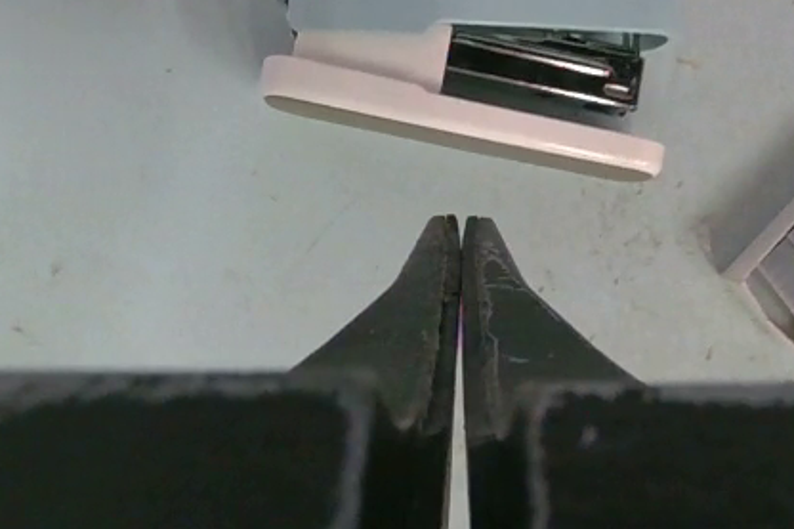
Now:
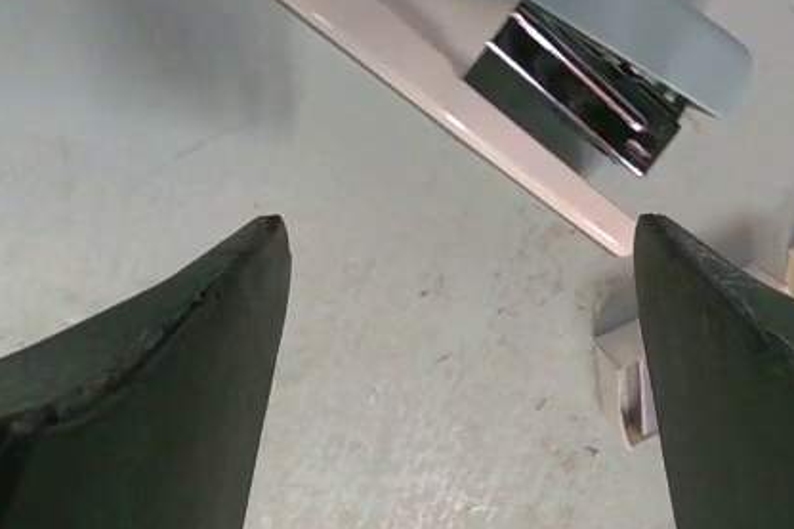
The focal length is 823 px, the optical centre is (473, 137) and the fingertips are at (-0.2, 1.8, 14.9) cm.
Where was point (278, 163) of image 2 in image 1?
[376, 230]
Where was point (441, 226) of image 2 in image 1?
[523, 229]
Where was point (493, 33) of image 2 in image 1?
[447, 58]
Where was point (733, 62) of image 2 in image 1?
out of view
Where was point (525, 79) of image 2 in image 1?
[497, 80]
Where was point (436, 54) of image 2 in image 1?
[409, 85]
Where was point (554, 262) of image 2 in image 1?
[639, 223]
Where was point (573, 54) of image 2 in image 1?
[524, 47]
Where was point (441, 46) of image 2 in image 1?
[411, 79]
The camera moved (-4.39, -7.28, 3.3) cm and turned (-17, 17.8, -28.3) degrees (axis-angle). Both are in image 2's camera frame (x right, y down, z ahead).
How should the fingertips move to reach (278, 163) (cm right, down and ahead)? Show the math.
Match in image 1: (376, 230)
Lens distortion: small
Corrected for the turn = (376, 230) rotated by (17, -17.8, 28.3) degrees = (128, -144)
Disparity in y = -144 - 163 = -307 px
Pixels from centre = -144 - 137 = -281 px
Depth = (focal length * move down - pixels from centre * move ahead) / disparity = (823 * (-7.28) - (-281) * 3.3) / (-307) = (-5991.44 - (-927.3)) / (-307) = -5064.14 / (-307) = 16.5 cm
Right of the camera = (x - centre x) * depth / focal length = (278 - 473) * 16.5 / 823 = -3.9 cm
Down from the camera = (y - centre y) * depth / focal length = (163 - 137) * 16.5 / 823 = 0.5 cm
Offset = (right, down, depth) - fingertips = (-3.9, 0.5, 16.5) - (-0.2, 1.8, 14.9) = (-3.7, -1.3, 1.6) cm
Is that point where the fingertips would close? no
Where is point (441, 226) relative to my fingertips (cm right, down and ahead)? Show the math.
Match in image 1: (523, 229)
Lens distortion: small
Corrected for the turn = (523, 229) rotated by (17, -17.8, 28.3) degrees = (280, -62)
Disparity in y = -62 - 226 = -288 px
Pixels from centre = -62 - 137 = -199 px
Depth = (focal length * move down - pixels from centre * move ahead) / disparity = (823 * (-7.28) - (-199) * 3.3) / (-288) = (-5991.44 - (-656.7)) / (-288) = -5334.74 / (-288) = 18.5 cm
Right of the camera = (x - centre x) * depth / focal length = (441 - 473) * 18.5 / 823 = -0.7 cm
Down from the camera = (y - centre y) * depth / focal length = (226 - 137) * 18.5 / 823 = 2.0 cm
Offset = (right, down, depth) - fingertips = (-0.7, 2.0, 18.5) - (-0.2, 1.8, 14.9) = (-0.5, 0.2, 3.6) cm
Is that point where the fingertips would close? no
